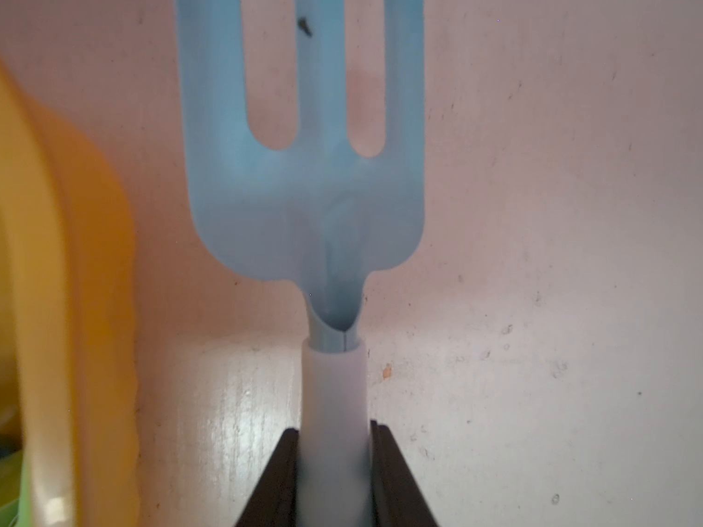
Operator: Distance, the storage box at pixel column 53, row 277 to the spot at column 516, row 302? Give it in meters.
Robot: 0.171 meters
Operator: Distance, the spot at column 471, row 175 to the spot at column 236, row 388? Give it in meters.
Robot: 0.135 meters
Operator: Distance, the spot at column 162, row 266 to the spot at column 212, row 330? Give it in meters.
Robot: 0.030 meters
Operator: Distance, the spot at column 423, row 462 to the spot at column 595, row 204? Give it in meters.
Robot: 0.149 meters
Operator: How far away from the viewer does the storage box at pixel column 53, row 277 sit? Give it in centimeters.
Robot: 5.6 centimeters
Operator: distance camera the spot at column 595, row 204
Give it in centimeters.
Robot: 16.2 centimeters
